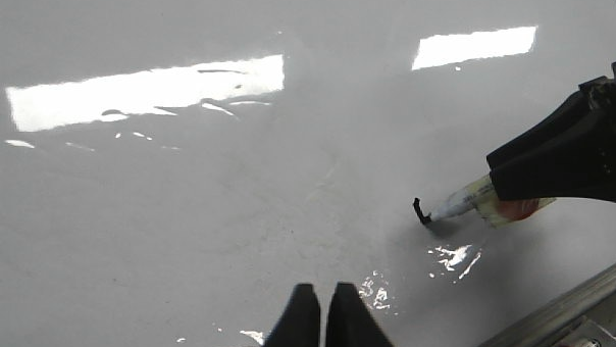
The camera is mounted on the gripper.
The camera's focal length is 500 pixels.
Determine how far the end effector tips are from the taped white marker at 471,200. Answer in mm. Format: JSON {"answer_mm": 237}
